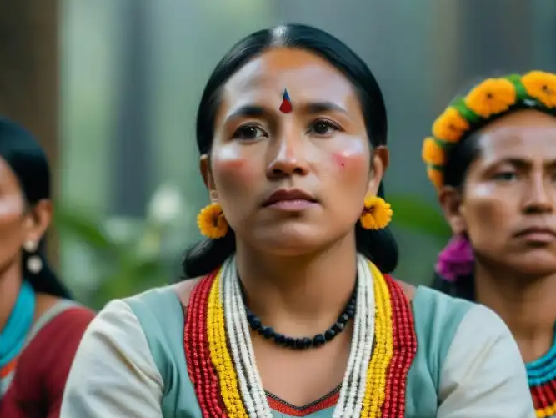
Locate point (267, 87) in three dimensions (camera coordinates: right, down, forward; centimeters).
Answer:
(-2, -23, 446)

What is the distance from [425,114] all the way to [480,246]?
16.0 metres

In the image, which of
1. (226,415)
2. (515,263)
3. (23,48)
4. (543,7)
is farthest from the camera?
(543,7)

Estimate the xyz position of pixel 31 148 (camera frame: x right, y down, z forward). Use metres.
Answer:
(-0.66, -0.16, 6.41)

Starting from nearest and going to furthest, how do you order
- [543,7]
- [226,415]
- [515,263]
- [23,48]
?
[226,415] < [515,263] < [23,48] < [543,7]

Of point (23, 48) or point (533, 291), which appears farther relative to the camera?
point (23, 48)

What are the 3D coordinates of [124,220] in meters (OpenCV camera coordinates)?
(-0.91, 0.07, 14.08)

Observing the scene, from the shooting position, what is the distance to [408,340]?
4479 millimetres

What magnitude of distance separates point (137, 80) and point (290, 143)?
1955cm

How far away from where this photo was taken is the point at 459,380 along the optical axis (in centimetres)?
434

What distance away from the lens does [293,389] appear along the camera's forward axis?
442 centimetres

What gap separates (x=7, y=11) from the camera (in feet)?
29.1

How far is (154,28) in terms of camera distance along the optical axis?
28.2 metres

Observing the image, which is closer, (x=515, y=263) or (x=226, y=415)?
(x=226, y=415)

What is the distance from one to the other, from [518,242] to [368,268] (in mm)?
974

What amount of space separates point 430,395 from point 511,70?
10445 millimetres

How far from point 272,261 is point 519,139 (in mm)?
1340

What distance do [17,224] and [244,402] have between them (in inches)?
80.8

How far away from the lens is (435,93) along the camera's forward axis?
16.2 meters

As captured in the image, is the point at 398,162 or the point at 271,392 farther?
the point at 398,162

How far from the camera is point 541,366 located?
5.53 meters

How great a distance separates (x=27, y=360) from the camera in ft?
19.4

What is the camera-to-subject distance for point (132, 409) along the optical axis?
4.26 m
